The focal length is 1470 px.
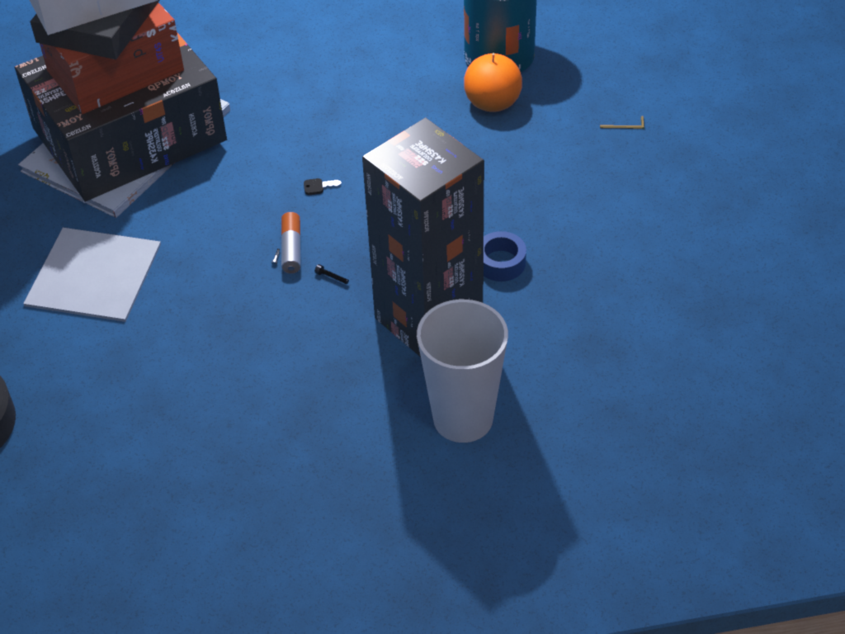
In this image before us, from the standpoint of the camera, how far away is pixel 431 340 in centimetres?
122.4

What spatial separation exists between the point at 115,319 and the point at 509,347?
366 mm

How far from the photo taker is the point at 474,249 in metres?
1.26

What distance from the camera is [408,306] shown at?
1283 millimetres

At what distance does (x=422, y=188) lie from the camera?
1.17 meters

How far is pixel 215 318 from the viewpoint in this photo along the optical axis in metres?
1.36

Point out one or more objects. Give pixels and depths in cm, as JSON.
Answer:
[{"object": "tile", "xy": [93, 274], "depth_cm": 139.3}]

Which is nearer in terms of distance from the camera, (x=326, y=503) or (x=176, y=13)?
(x=326, y=503)

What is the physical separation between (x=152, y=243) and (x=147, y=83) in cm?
15.7

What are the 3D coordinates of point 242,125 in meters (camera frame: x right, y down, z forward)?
(-0.188, -0.200, 1.531)

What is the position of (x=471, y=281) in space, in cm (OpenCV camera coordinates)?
(4.3, -3.2, 128.9)

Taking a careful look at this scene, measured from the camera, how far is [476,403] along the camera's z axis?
121.1 centimetres

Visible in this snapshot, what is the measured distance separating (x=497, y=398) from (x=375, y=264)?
15.8 centimetres

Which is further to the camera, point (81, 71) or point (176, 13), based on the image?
point (176, 13)

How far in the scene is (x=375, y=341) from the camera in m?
1.33

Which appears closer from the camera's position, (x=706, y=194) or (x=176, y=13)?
(x=706, y=194)

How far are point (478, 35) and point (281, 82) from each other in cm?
21.8

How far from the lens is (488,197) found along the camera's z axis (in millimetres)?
1452
